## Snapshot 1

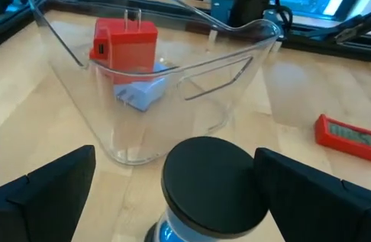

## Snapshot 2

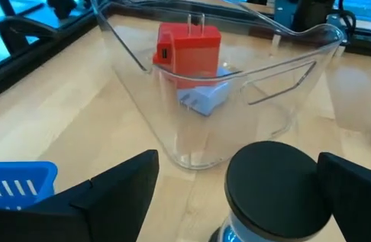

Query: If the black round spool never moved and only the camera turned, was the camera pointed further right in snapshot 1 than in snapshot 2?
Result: yes
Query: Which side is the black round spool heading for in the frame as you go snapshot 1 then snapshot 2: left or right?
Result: right
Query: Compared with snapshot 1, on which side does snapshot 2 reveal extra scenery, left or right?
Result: left
